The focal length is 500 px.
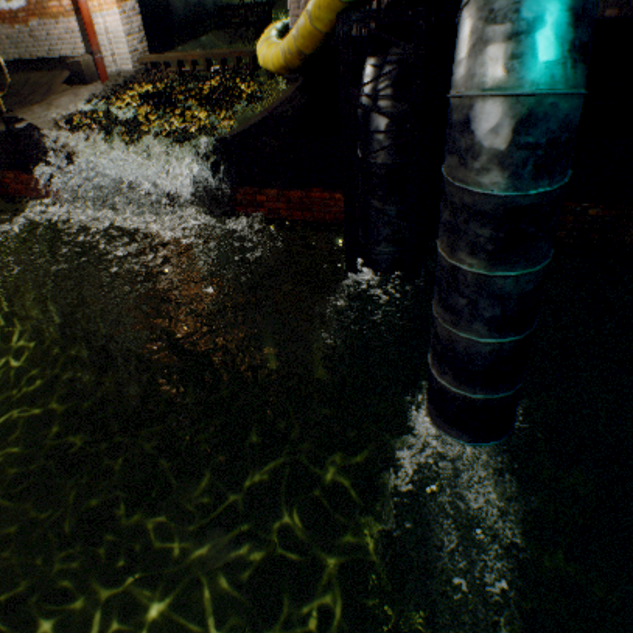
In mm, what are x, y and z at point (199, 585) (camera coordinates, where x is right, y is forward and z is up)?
(-1607, 6949, -3531)

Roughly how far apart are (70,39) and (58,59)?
1.65ft

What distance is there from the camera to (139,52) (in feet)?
28.0

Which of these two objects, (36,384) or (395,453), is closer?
(395,453)

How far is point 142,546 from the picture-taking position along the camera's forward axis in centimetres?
733

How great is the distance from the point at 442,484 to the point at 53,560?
5.71 m

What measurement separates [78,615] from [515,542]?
5.65 meters

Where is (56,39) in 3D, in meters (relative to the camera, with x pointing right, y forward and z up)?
(-4.95, 8.40, 5.30)

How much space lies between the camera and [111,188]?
24.9ft

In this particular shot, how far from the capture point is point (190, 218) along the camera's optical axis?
7557mm

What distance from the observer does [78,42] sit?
8325mm

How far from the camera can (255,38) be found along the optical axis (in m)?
11.4

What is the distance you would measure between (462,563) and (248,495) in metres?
3.82

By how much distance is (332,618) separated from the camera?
22.6 feet

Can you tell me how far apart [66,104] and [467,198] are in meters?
7.51

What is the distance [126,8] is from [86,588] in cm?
919

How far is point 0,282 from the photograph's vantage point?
1001cm

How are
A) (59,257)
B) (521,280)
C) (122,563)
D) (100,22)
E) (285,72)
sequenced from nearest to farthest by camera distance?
(521,280) < (285,72) < (122,563) < (100,22) < (59,257)

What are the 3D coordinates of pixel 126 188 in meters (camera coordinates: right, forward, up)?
(-3.09, 7.56, 2.09)

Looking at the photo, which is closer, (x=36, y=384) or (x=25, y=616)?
(x=25, y=616)

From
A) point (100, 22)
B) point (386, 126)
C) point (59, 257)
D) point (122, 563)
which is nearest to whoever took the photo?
point (386, 126)

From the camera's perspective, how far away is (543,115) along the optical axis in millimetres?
2417

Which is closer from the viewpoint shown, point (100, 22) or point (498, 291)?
point (498, 291)
